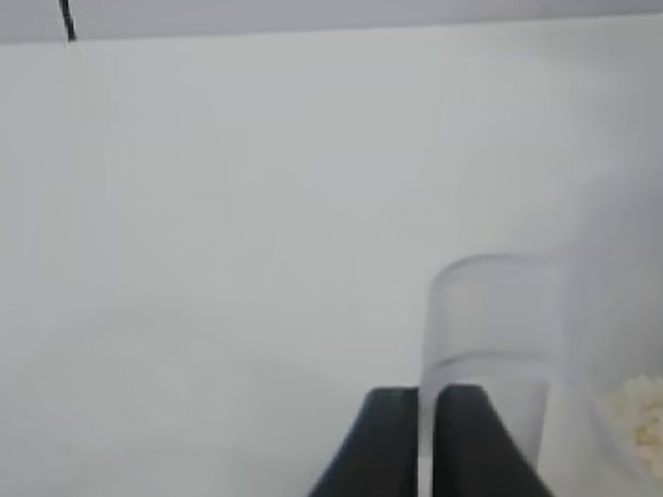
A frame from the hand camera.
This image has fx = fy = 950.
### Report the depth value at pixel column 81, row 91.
Approximately 16.1 in.

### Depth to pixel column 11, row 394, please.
Approximately 11.4 in.

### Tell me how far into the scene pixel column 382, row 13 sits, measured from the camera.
Approximately 17.5 in.

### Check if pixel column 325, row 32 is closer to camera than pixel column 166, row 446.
No.

